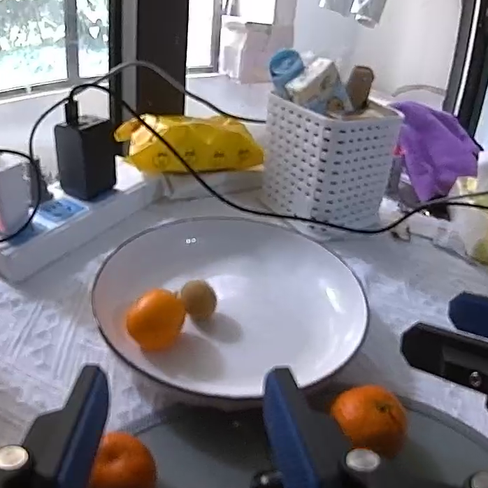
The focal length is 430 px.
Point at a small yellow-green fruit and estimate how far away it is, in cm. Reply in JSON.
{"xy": [200, 300], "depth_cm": 26.1}
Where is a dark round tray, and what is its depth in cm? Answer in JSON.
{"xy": [451, 450], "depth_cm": 19.6}
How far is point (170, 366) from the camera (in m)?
0.241
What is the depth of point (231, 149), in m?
0.403
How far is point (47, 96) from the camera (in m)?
0.451
